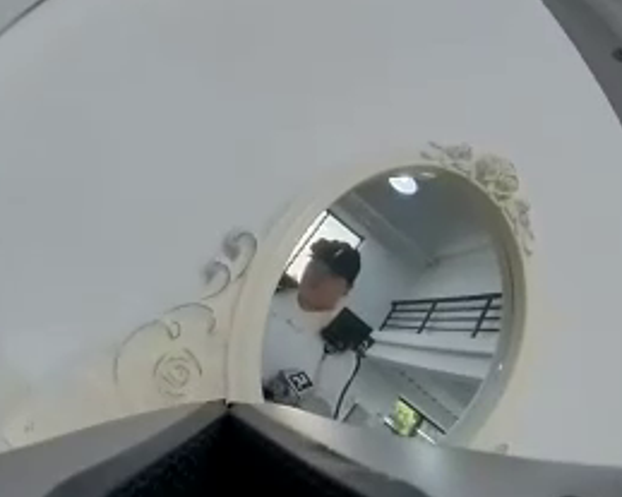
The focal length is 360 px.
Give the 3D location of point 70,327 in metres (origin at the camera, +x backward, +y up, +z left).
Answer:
(-0.464, -0.127, 0.353)

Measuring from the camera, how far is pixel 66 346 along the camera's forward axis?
0.45 metres

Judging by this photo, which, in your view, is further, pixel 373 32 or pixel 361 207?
pixel 373 32

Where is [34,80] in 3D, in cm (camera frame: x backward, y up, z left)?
(-52.0, 32.2, 51.9)

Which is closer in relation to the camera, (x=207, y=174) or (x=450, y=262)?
(x=207, y=174)

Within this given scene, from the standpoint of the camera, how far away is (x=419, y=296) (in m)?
0.66

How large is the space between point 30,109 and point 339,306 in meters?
0.67

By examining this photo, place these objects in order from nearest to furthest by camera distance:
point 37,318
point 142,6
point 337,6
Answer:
1. point 37,318
2. point 142,6
3. point 337,6

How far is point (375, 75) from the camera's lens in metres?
0.71

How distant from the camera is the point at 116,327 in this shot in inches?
18.90

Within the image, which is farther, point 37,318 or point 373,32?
point 373,32

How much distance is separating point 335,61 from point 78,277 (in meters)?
0.63

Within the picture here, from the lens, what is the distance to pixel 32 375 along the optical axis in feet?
1.41

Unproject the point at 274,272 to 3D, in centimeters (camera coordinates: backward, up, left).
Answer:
(-53.7, -3.6, 5.3)

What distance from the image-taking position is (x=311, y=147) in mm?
631

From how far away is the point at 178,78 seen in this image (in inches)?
23.47

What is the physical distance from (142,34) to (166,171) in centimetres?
31.9

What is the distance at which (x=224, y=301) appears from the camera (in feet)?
1.69

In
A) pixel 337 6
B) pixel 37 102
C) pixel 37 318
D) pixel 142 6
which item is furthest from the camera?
pixel 337 6

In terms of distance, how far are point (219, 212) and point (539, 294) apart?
637 millimetres

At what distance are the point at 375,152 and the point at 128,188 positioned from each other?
43.1 centimetres

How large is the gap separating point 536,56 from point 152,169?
107.9cm

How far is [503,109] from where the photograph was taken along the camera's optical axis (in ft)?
2.63
